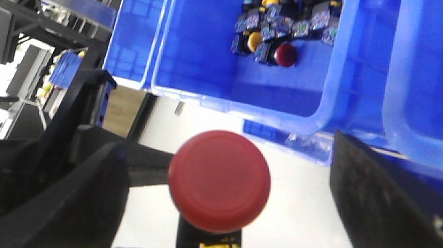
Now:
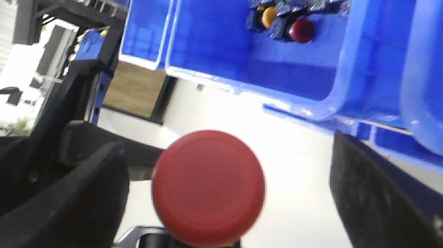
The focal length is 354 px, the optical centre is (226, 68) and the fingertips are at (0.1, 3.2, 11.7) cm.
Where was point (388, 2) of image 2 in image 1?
[370, 28]
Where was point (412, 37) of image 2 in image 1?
[392, 58]
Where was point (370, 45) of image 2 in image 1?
[353, 66]
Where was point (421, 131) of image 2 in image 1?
[401, 142]
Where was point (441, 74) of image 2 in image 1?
[419, 91]
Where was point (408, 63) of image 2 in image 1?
[388, 81]
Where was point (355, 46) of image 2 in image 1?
[341, 65]
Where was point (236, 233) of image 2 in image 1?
[245, 220]
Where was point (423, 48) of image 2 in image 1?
[404, 66]
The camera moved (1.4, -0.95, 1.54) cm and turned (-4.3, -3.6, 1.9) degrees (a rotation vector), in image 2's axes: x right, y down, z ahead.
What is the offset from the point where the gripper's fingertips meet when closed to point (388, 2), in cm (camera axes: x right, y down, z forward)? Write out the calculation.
In image 1: (370, 28)
Lens distortion: small
Corrected for the turn = (370, 28) rotated by (4.3, 3.6, -1.9) degrees = (397, -6)
Disparity in x = 397 - 388 = 9 px, too small to triangulate
Depth by eye ≈ 26.1 cm
Right of the camera ≈ 11.8 cm
Down from the camera ≈ -4.8 cm
Offset = (right, down, depth) - fingertips = (11.8, -4.8, 26.1) - (0.1, 3.2, 11.7) = (11.7, -8.0, 14.4) cm
Between the fingers? no
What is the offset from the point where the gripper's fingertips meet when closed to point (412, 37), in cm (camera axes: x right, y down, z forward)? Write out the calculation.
In image 1: (392, 58)
Lens distortion: small
Corrected for the turn = (392, 58) rotated by (4.3, 3.6, -1.9) degrees = (420, 24)
Disparity in y = 24 - 37 = -13 px
Pixels from centre = 24 - 68 = -44 px
Depth = (focal length · move down - pixels from centre · move ahead) / disparity = (354 · (-0.95) - (-44) · 1.54) / (-13) = (-336.3 - (-67.76)) / (-13) = -268.54 / (-13) = 20.7 cm
Right of the camera = (x - centre x) · depth / focal length = (412 - 226) · 20.7 / 354 = 10.9 cm
Down from the camera = (y - centre y) · depth / focal length = (37 - 68) · 20.7 / 354 = -1.8 cm
Offset = (right, down, depth) - fingertips = (10.9, -1.8, 20.7) - (0.1, 3.2, 11.7) = (10.8, -5.0, 9.0) cm
Between the fingers? no
